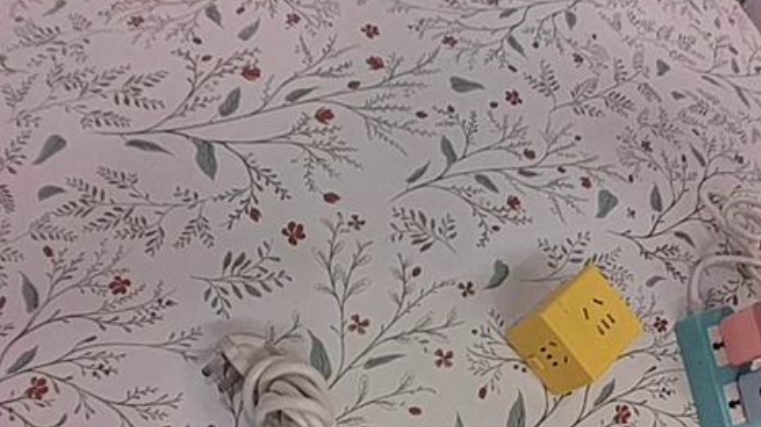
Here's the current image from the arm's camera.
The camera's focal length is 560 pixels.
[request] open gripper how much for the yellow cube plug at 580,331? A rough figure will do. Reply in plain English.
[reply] Best guess: 79 mm.
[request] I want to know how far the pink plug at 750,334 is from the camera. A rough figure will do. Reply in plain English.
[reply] Estimated at 385 mm.
